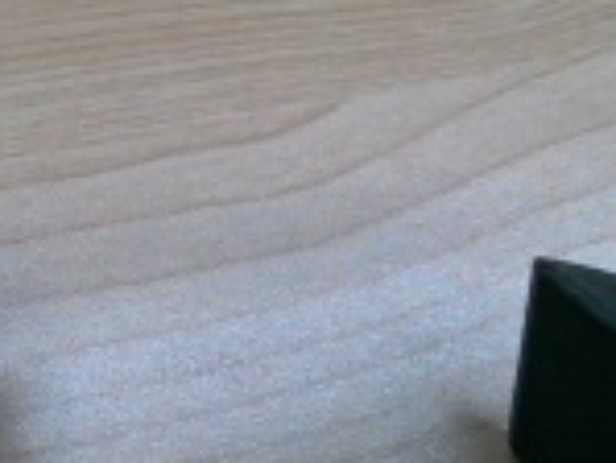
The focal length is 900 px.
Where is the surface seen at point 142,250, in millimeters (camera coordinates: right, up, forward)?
(-23, -3, 120)

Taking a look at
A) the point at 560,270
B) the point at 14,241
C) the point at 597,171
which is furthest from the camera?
the point at 597,171

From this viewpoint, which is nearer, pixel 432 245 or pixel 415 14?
pixel 432 245

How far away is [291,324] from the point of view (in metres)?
0.12

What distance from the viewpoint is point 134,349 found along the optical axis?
0.368 ft

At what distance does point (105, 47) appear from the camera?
0.14 metres

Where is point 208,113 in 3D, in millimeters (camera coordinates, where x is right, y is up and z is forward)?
(-15, 17, 133)

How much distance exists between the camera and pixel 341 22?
14.6 centimetres

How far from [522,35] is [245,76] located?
0.04 m

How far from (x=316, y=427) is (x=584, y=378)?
36 mm

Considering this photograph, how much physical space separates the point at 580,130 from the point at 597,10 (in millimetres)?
25

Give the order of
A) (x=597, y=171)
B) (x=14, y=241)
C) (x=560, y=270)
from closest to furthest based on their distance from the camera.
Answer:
(x=560, y=270) → (x=14, y=241) → (x=597, y=171)

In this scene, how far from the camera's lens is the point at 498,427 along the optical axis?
11.4 cm

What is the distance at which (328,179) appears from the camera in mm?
130

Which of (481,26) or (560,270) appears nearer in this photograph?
(560,270)

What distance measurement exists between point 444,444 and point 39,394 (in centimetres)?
5.0

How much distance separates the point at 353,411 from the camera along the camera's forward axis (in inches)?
4.43

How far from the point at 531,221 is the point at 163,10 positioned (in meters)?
0.06

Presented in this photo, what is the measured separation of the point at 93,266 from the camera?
0.12 m

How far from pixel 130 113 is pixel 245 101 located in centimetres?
1.7

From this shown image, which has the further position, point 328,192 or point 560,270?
point 328,192

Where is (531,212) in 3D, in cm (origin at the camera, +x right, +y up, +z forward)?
(3.0, 0.2, 13.2)

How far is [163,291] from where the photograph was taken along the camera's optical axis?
4.61 inches
